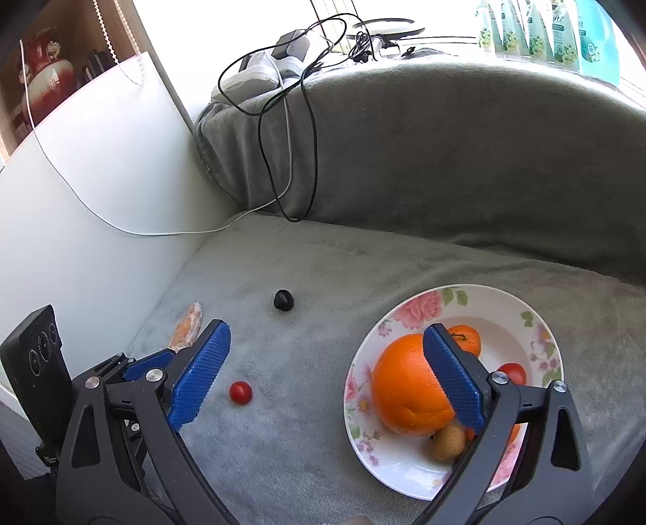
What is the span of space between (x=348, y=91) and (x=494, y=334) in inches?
10.30

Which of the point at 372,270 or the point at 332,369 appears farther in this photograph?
the point at 372,270

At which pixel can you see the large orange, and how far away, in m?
[408, 388], 0.126 m

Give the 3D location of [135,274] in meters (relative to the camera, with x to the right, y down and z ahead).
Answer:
(-0.321, 0.033, 0.332)

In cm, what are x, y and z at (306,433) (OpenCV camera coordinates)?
(-1.6, 15.6, 17.5)

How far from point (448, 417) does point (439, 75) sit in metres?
0.256

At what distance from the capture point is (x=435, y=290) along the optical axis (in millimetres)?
199

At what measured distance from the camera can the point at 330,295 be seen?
27.1 cm

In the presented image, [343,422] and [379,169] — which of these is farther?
[379,169]

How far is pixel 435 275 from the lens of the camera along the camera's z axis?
0.235 meters

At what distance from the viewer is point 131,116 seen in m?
0.263

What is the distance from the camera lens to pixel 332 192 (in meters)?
0.330

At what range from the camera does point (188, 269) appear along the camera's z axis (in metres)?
0.397

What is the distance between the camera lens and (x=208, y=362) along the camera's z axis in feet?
0.279

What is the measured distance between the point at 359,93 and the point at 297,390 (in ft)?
0.949

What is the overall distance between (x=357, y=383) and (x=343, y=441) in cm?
5.7

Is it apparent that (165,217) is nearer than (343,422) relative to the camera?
No

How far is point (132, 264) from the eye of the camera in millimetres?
326
